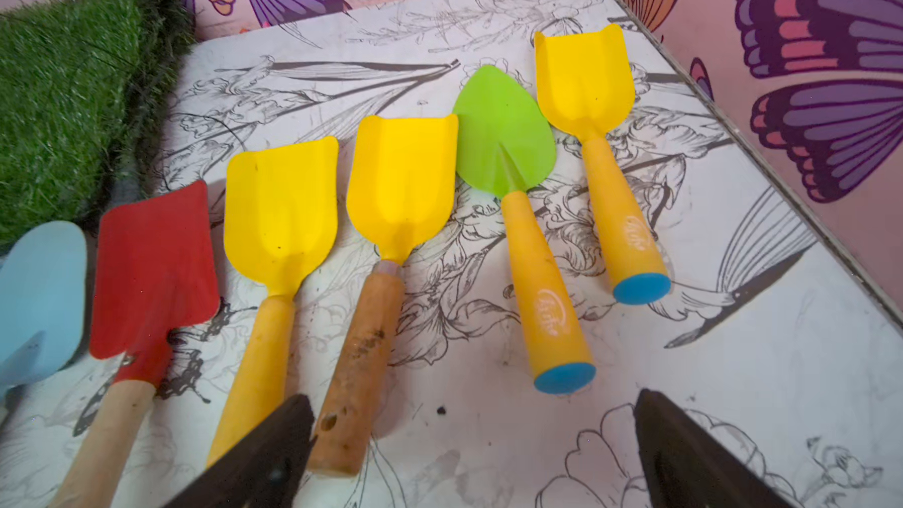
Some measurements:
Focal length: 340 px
> In the wrist camera image, does the gripper need to move up or down to point straight at the yellow shovel @ (583, 76)?
Up.
> Should the hand be moved left or right to match up with the yellow shovel @ (583, 76)?
Right.
> What's the along-axis gap between the gripper tips and the yellow shovel @ (583, 76)? In cm, please.
20.9 cm.
> Need to align with the green shovel @ (503, 133): what's my horizontal and vertical correction? In cm, please.
1.8 cm to the right, then 3.3 cm up.
